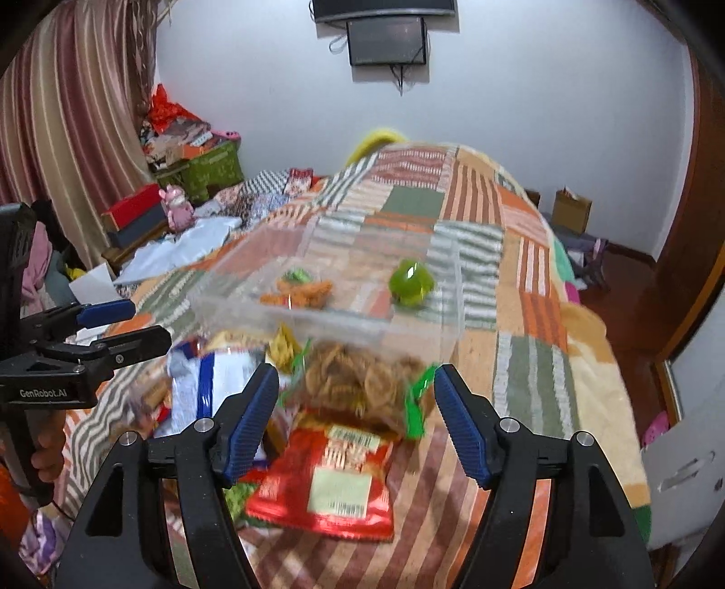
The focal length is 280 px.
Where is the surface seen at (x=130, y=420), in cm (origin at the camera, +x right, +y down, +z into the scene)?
(-24.1, 12.8, 20.9)

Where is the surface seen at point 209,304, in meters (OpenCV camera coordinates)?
(-0.138, 0.004, 0.241)

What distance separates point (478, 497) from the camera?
5.82 inches

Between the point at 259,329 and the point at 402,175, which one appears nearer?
the point at 259,329

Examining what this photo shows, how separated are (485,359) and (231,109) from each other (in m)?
2.002

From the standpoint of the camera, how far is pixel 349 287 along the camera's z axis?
35.9cm

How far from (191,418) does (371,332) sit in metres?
0.140

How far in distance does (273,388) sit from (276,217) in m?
0.514

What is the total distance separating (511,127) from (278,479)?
5.533ft

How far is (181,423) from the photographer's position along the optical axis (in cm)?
13.4

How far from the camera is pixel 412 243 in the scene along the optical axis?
325mm

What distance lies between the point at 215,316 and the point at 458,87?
154.0cm

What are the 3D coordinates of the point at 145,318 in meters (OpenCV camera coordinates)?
(-0.304, 0.025, 0.325)

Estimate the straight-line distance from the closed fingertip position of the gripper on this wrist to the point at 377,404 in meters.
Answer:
0.042

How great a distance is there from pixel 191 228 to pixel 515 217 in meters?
1.039

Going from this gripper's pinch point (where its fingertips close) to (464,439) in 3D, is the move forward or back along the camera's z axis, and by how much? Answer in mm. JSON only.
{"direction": "back", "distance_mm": 51}

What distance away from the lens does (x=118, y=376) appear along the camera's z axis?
0.845 ft

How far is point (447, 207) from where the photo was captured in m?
0.493

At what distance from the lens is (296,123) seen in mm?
1428

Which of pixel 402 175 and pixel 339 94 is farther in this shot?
pixel 339 94

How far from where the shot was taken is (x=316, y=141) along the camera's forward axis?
149.0 cm

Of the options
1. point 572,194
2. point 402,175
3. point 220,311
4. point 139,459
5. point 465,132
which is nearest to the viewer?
point 139,459

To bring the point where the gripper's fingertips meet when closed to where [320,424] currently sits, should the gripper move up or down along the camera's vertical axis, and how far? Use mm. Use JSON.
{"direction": "down", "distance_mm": 52}

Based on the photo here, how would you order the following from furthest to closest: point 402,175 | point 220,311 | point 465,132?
1. point 465,132
2. point 402,175
3. point 220,311

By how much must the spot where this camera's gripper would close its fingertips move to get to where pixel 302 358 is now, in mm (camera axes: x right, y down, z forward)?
(-37, 4, 62)

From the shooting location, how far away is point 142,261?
75.1cm
